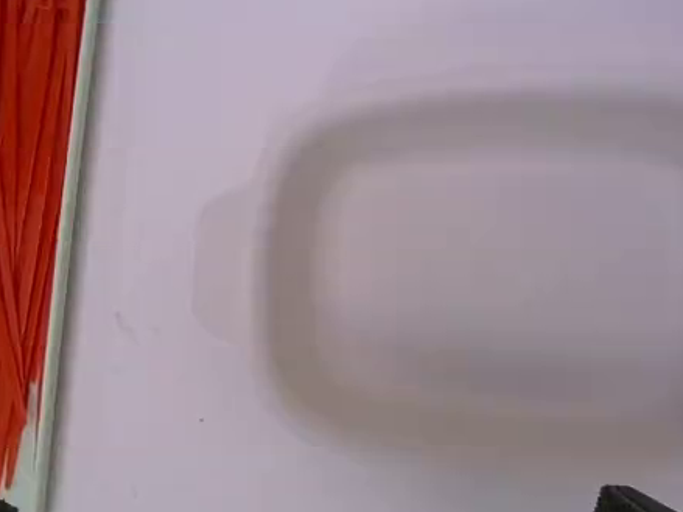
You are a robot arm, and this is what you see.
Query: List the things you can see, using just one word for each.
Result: Dish, strips, container, surface, gripper
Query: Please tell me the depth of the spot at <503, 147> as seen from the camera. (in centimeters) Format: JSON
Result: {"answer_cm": 26.4}
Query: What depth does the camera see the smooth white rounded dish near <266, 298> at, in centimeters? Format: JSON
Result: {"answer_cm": 24.5}
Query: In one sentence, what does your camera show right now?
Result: A smooth white rounded dish with a small tab sits on a white surface, with a pale-edged container of thin red strips on the left and dark gripper tips at the bottom corners.
